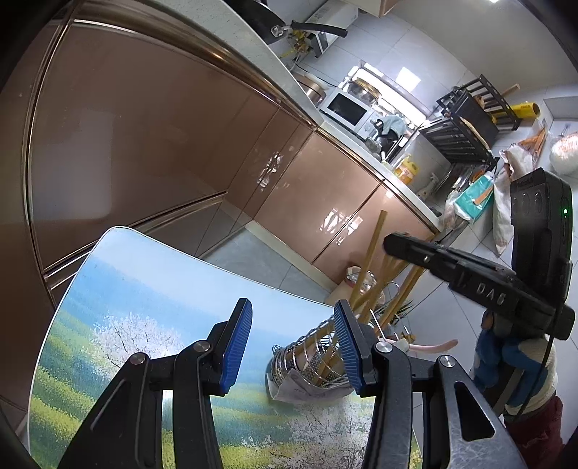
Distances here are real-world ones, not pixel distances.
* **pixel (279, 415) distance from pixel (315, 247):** 111.4 cm
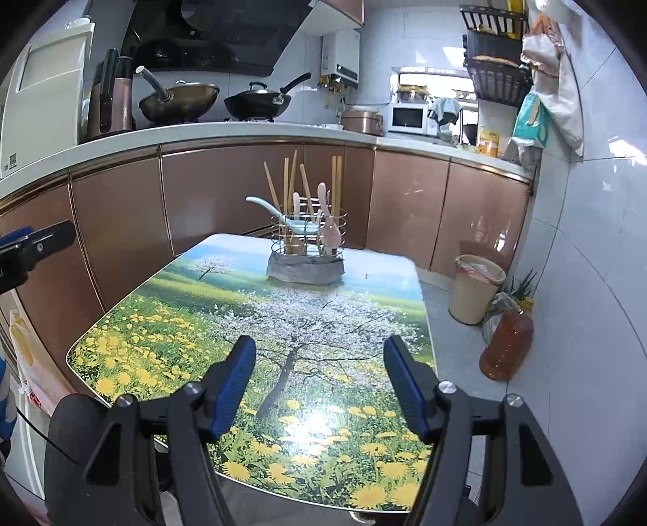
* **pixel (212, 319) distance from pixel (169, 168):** 44.5 cm
